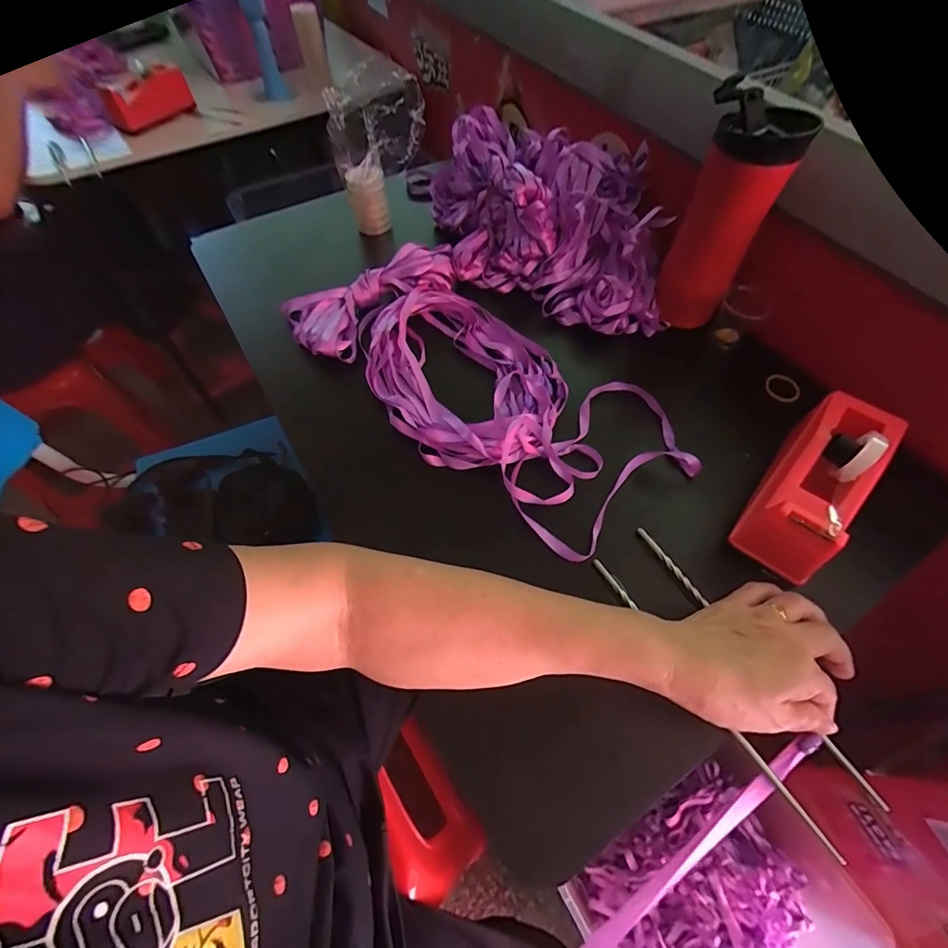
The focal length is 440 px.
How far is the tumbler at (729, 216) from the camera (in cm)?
43.2
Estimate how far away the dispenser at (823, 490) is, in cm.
35.6
